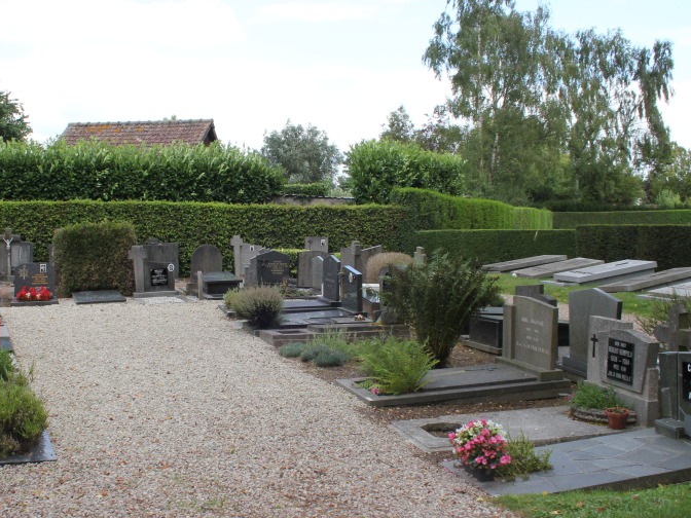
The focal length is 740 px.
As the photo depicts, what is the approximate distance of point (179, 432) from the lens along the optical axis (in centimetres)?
680

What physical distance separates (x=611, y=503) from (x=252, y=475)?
2.55m

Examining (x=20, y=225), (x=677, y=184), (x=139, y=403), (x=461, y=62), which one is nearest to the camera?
(x=139, y=403)

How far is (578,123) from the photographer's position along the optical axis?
143 ft

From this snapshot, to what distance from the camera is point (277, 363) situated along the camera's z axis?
10.1 m

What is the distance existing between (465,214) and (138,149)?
11.0 m

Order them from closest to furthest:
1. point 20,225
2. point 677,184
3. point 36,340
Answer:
1. point 36,340
2. point 20,225
3. point 677,184

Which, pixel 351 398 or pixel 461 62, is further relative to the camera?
pixel 461 62

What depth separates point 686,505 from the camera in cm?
504

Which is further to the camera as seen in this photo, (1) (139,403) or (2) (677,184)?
(2) (677,184)

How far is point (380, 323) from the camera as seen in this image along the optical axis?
40.7 feet

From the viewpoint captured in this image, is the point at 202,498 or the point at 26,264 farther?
the point at 26,264

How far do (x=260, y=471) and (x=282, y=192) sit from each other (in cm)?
1904

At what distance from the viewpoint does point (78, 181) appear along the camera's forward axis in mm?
21079

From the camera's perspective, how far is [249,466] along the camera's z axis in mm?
5928

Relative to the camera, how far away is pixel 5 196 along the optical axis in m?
20.4

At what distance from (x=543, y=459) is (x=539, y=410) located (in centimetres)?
191

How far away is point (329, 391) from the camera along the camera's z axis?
8551 mm

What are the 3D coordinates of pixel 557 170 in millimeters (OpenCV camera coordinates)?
(12501, -5273, 45217)

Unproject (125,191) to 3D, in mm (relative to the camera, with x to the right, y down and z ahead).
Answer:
(-6526, -2002, 21655)

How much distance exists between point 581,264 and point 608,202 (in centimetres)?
2994

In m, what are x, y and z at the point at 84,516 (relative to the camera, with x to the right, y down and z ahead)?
(-1.72, 1.70, 4.80)

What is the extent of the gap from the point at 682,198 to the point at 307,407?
67.3 meters
